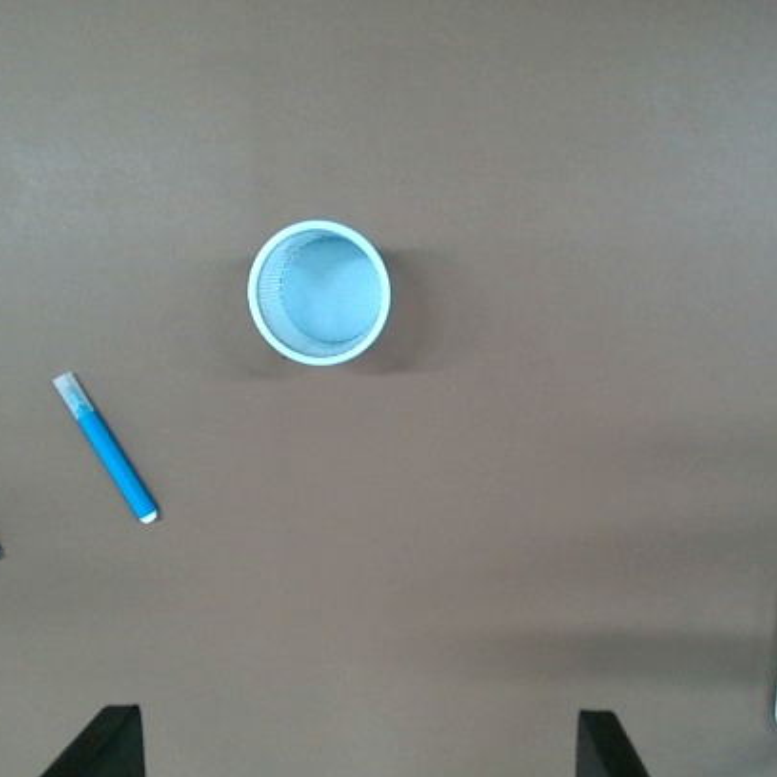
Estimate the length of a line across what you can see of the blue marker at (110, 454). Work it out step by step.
Actual size ≈ 13.3 cm
Opposite edges: (61, 376), (153, 521)
Size in the image = √((153 − 61)² + (521 − 376)²) = 172 px
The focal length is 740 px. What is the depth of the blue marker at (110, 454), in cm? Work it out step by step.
Depth = focal length × actual size ÷ size in the image = 740 × 13.3 ÷ 172 = 57.2 cm
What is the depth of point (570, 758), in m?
0.66
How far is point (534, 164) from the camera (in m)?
0.54
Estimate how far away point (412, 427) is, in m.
0.59
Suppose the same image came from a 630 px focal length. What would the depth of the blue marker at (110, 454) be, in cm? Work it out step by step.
Depth = focal length × actual size ÷ size in the image = 630 × 13.3 ÷ 172 = 48.7 cm
